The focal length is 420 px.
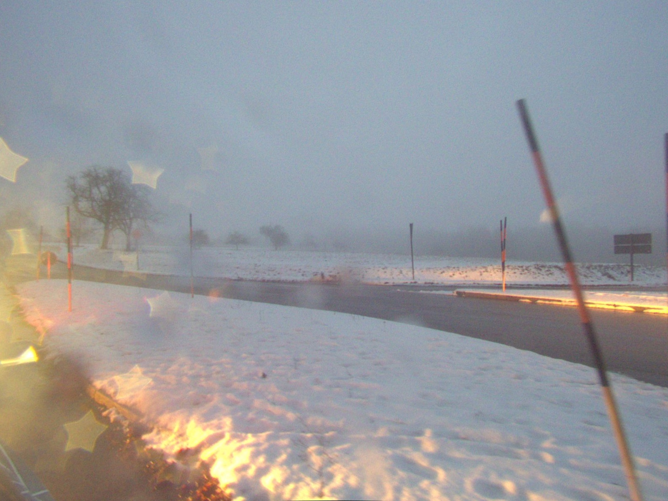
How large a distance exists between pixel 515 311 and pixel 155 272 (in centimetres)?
2640

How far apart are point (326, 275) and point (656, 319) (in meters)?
16.5

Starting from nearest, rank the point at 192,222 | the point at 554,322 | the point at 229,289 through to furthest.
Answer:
the point at 554,322, the point at 192,222, the point at 229,289

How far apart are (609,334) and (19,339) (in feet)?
33.4

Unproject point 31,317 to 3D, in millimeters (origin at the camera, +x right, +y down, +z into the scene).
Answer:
(-6392, 1369, 8856)

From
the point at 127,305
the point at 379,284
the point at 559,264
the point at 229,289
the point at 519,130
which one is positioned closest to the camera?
the point at 519,130

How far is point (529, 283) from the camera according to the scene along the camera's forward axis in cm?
2239

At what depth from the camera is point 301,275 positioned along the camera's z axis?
2409 cm

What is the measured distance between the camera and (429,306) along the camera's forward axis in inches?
432

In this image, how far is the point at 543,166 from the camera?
237 centimetres

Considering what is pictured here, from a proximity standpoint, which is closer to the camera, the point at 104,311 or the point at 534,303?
the point at 104,311

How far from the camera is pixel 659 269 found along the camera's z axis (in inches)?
1558

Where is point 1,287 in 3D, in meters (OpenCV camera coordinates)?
(-13.93, 1.50, 17.53)

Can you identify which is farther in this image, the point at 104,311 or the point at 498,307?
the point at 498,307

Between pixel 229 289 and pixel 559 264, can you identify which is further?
pixel 559 264

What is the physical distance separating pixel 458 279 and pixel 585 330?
1517cm

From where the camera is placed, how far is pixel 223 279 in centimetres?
2250

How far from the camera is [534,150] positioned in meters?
2.36

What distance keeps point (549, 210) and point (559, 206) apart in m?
0.07

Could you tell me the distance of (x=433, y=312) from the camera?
9779 millimetres

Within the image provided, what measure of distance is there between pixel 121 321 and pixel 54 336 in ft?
3.61

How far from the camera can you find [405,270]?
23.5 meters

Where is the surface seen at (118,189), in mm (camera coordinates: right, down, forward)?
(-22283, -6143, 43232)
